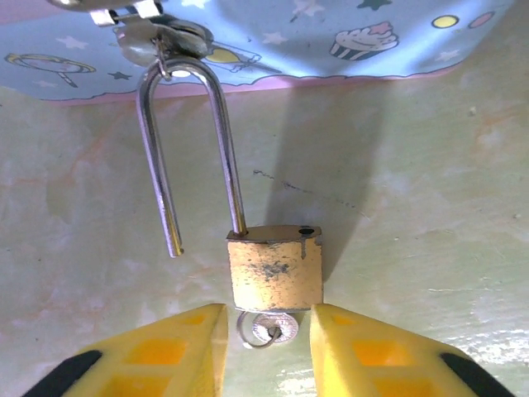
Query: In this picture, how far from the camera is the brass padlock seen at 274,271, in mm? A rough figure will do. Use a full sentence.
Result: The depth at the brass padlock seen at 274,271 is 98 millimetres.
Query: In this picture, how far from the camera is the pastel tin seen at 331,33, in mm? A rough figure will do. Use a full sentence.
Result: The depth at the pastel tin seen at 331,33 is 80 millimetres.
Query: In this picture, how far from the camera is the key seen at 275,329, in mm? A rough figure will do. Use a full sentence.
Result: The depth at the key seen at 275,329 is 113 millimetres.
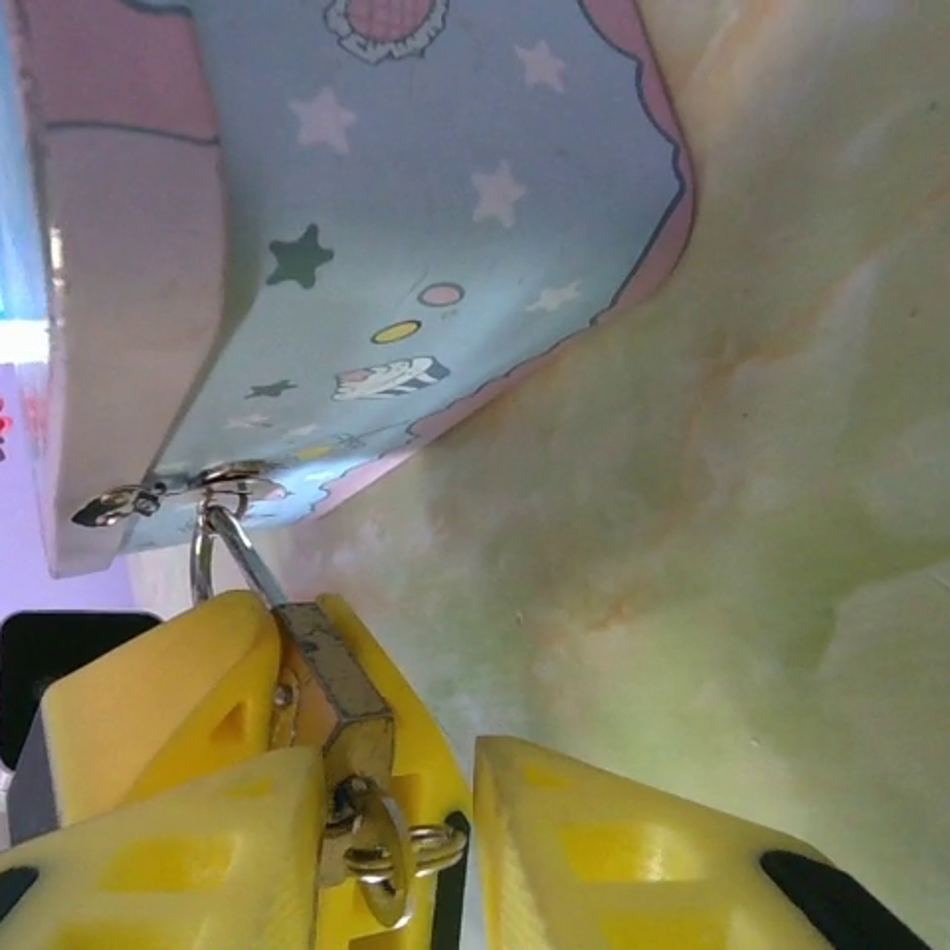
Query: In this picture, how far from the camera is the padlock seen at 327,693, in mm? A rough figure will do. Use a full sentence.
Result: The depth at the padlock seen at 327,693 is 97 millimetres.
